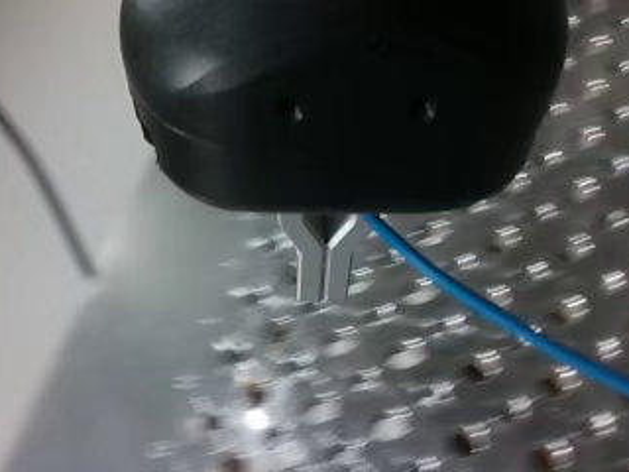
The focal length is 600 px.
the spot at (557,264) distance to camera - 7.2in.
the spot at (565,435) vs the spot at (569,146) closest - The spot at (565,435).
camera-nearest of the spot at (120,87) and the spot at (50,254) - The spot at (50,254).
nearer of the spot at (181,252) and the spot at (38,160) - The spot at (181,252).
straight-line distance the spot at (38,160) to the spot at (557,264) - 8.0in.
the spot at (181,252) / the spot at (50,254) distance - 2.1in.
